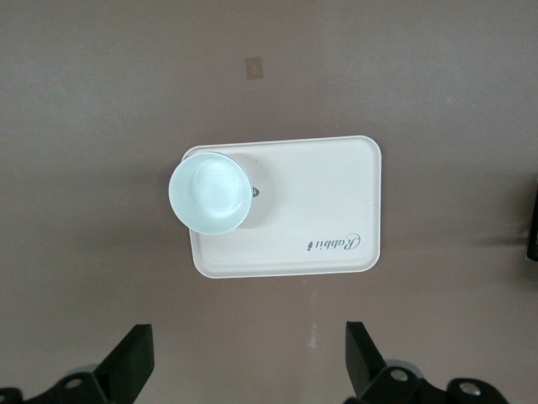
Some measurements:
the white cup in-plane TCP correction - Left: 82 mm; up: 54 mm.
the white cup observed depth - 502 mm.
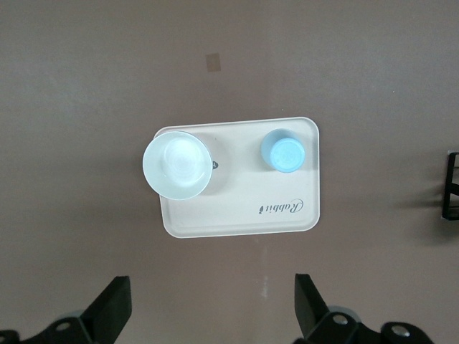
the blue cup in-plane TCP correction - Right: 89 mm; up: 77 mm.
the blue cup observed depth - 430 mm.
